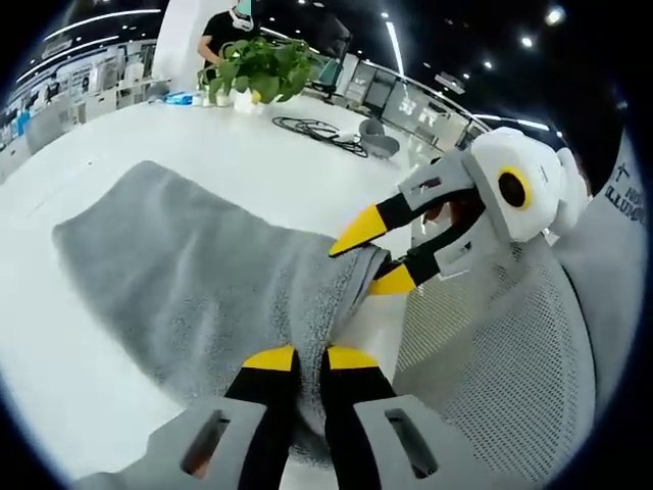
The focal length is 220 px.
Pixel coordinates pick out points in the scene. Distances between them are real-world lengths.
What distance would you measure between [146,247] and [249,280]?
11.0 cm

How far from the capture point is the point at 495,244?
12.6cm

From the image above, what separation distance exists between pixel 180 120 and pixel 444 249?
67.5 centimetres

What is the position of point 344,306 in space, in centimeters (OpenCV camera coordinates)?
(1.6, 3.4, 12.4)

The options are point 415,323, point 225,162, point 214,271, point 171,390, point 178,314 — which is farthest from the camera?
point 225,162

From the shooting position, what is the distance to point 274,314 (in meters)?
0.134

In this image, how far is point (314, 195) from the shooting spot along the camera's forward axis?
32.8 cm

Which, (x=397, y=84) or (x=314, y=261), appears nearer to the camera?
(x=314, y=261)

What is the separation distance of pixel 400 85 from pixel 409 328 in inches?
261.10

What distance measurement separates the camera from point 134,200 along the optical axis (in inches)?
7.13

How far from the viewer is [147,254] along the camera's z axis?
0.495 ft

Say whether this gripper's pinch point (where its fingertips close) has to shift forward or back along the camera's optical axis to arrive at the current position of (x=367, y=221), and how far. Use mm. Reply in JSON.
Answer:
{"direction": "forward", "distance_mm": 26}

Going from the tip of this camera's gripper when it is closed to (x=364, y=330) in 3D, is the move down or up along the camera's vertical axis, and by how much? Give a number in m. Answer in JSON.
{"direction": "down", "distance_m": 0.026}

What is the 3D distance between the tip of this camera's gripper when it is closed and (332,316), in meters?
0.018

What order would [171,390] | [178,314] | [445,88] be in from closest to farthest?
[171,390] < [178,314] < [445,88]

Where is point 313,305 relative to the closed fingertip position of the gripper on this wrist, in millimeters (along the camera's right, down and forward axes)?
(0, -16, 2)

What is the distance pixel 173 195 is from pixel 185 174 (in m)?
0.098

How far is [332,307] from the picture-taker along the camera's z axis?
4.77 inches

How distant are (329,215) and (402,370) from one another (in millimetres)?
217

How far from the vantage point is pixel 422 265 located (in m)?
0.142

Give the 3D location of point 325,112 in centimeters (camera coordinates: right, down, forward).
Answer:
(4.5, -71.8, 98.5)

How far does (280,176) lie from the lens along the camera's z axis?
34.1 centimetres

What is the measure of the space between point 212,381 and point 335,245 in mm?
128

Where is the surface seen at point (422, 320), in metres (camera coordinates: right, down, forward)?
(0.115, 0.078, 0.207)

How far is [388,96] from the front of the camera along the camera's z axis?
4.772 metres

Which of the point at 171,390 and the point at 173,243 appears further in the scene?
the point at 173,243

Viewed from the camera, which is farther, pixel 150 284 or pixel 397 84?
pixel 397 84
